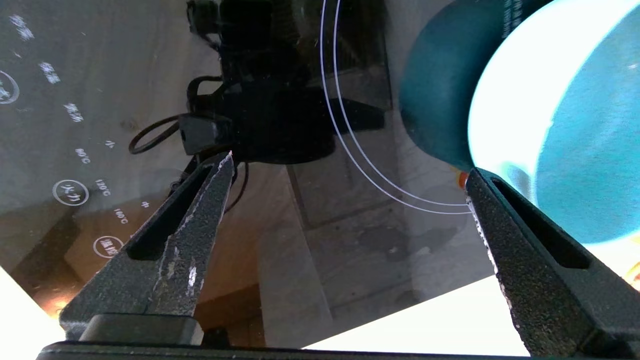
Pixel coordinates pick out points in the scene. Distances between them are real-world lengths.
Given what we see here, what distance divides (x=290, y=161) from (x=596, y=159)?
16.8 cm

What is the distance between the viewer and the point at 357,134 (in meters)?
0.16

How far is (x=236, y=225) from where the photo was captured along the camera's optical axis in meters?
0.16

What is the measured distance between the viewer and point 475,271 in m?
0.22

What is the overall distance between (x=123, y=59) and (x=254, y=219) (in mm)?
86

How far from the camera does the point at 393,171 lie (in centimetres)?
17.1

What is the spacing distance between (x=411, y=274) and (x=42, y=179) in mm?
196

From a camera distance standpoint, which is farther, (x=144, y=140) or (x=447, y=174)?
(x=447, y=174)

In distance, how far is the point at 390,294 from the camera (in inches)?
8.31

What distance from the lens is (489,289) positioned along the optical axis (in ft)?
0.78

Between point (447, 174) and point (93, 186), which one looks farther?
point (447, 174)

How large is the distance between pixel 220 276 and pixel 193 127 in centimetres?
8.2

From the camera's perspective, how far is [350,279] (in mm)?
196

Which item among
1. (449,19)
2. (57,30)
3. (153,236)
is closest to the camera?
(153,236)

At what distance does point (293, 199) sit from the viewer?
0.534 ft

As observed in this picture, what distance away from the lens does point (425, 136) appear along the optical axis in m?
0.17

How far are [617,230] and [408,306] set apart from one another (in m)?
0.12

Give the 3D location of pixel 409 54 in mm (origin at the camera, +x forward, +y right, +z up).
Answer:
(147, 40, 59)

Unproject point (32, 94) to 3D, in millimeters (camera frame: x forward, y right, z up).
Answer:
(116, -104, 32)

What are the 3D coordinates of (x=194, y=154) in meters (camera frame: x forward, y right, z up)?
(0.141, -0.055, 0.013)

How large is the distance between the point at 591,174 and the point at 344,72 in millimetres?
148

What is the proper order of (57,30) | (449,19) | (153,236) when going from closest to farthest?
1. (153,236)
2. (57,30)
3. (449,19)

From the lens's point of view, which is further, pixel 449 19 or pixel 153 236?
pixel 449 19
